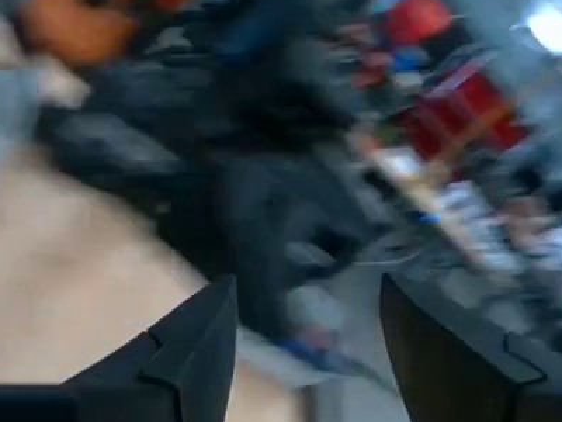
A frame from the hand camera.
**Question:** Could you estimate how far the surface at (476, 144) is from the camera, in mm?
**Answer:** Approx. 4473 mm

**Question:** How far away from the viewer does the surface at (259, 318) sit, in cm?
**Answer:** Approx. 18.0 cm

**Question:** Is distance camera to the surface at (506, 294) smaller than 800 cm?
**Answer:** Yes

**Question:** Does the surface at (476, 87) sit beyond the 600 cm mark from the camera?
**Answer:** No

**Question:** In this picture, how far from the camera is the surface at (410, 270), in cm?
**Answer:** Approx. 351.6 cm

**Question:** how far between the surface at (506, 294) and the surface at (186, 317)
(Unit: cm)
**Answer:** Approx. 396.5 cm

